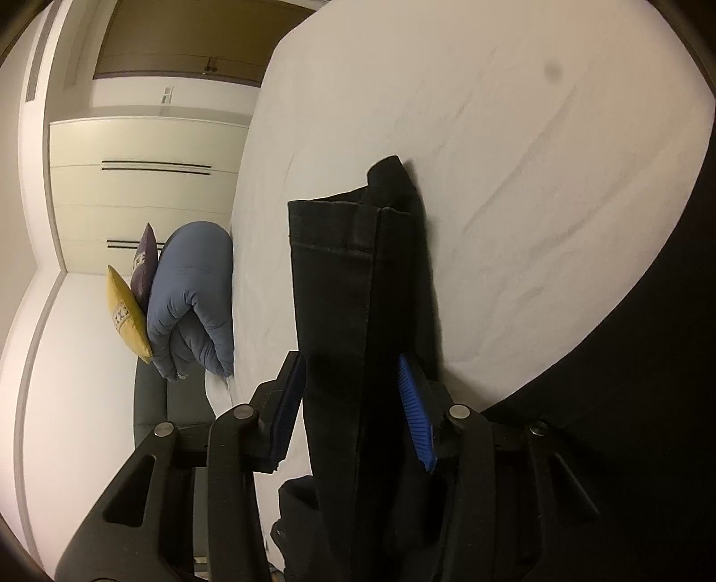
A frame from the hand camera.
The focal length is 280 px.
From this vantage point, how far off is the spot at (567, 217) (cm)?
7.2 centimeters
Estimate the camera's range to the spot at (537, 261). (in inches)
3.3 inches
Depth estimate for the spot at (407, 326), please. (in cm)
12.8 centimeters
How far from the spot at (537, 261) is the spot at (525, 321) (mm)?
23 millimeters
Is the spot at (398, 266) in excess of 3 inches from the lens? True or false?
True
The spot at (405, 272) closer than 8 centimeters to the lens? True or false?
False
